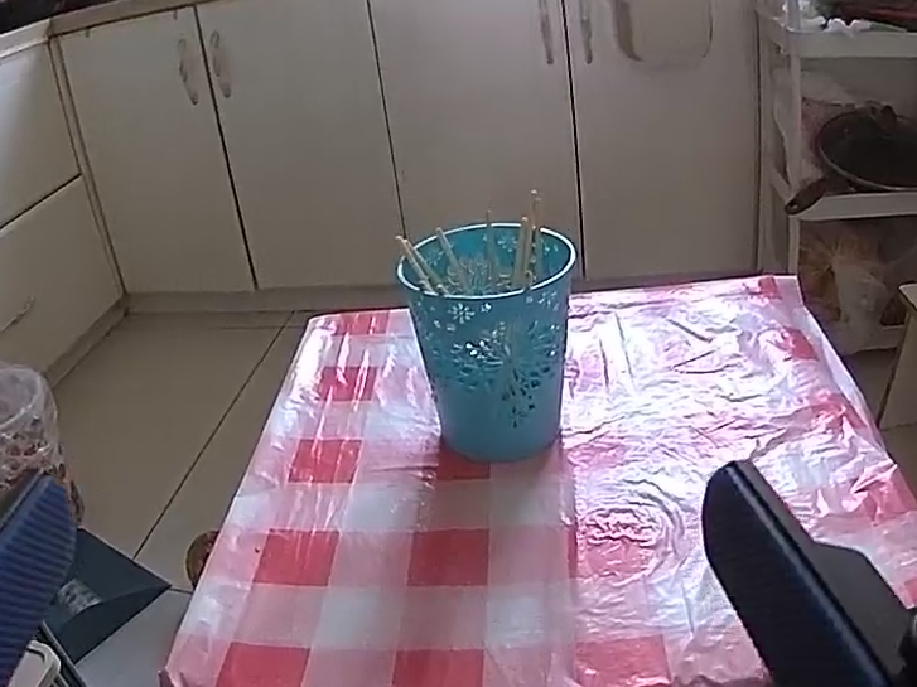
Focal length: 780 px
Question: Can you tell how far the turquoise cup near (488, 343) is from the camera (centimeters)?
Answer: It's 54.9 centimeters away.

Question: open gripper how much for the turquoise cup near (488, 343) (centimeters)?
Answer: About 11.6 centimeters across.

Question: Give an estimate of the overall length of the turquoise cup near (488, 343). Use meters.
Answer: It's about 0.196 meters long.

